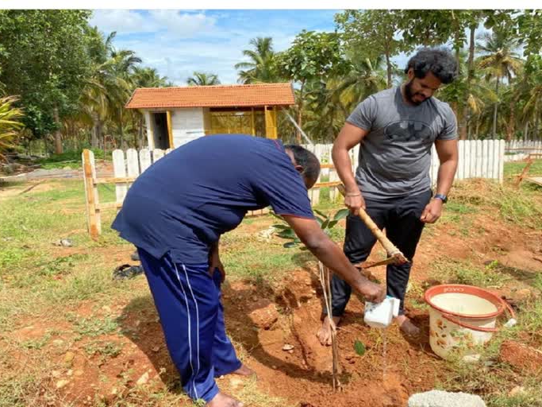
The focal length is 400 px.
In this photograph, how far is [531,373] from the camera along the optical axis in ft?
6.43

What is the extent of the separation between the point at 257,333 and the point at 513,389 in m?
1.63

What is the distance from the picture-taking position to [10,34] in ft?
46.7

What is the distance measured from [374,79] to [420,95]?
24448mm

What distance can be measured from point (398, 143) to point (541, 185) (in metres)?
8.07

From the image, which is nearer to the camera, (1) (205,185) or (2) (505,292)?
(1) (205,185)

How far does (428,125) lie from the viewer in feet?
8.17

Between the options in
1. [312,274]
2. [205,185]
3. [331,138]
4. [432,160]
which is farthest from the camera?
[331,138]

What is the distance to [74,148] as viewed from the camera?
3837cm

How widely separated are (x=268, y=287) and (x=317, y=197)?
4128 millimetres

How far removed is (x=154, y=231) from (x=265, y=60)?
92.8ft

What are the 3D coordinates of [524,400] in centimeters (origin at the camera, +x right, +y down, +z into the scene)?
(113, 87, 178)

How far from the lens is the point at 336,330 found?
2.87 metres

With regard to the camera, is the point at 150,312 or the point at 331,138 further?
the point at 331,138

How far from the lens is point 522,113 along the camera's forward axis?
3052 cm

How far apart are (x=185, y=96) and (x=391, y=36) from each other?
8588 mm

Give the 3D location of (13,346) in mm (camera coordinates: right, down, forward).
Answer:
(-1543, 857, 2379)

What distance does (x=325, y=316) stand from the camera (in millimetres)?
2996

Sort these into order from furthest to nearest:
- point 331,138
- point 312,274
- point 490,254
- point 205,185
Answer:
1. point 331,138
2. point 490,254
3. point 312,274
4. point 205,185

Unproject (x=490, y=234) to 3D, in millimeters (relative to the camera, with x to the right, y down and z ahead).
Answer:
(2930, 420, 5355)

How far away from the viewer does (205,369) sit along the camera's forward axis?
2.04 metres

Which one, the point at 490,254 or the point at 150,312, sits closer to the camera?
the point at 150,312

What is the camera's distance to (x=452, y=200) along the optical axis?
6816 mm
